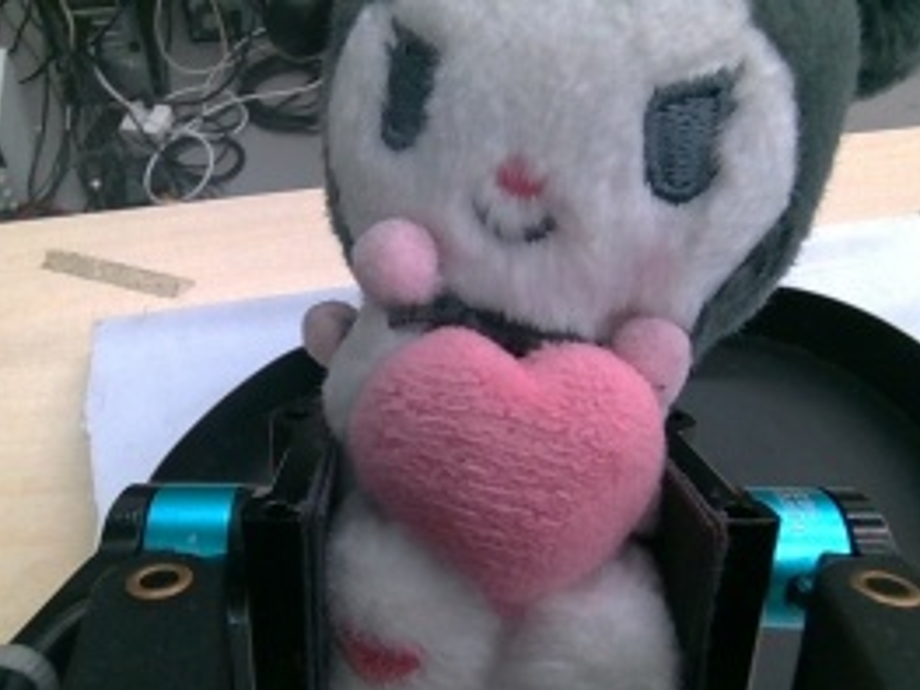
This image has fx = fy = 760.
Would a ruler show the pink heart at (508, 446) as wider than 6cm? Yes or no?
no

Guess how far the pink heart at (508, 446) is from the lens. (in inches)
That's 3.0in.

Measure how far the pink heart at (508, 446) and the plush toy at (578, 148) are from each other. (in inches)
About 1.3in, straight-line.

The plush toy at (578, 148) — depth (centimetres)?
Maybe 7.9cm.

